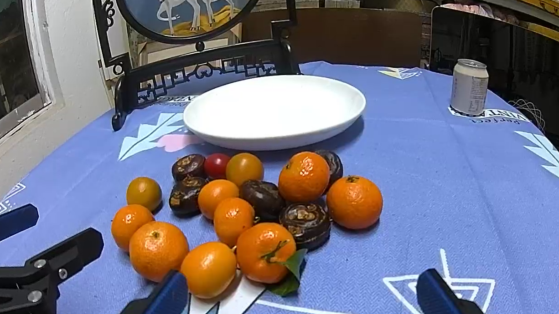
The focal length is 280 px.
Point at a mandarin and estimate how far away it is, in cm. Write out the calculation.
Location: (304, 175)
Endpoints: (279, 177), (329, 177)
Size in the image = 329 − 279 = 50 px
Physical size ≈ 4.1 cm
Distance = focal length × physical size ÷ size in the image = 280 × 4.1 ÷ 50 = 23.0 cm
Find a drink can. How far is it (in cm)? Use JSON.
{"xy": [469, 73], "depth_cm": 36.6}
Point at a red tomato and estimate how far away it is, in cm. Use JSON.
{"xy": [215, 163], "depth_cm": 27.1}
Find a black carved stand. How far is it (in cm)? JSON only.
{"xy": [142, 85], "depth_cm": 48.8}
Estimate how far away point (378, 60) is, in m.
1.10
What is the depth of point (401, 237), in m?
0.21
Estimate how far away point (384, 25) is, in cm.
100.6
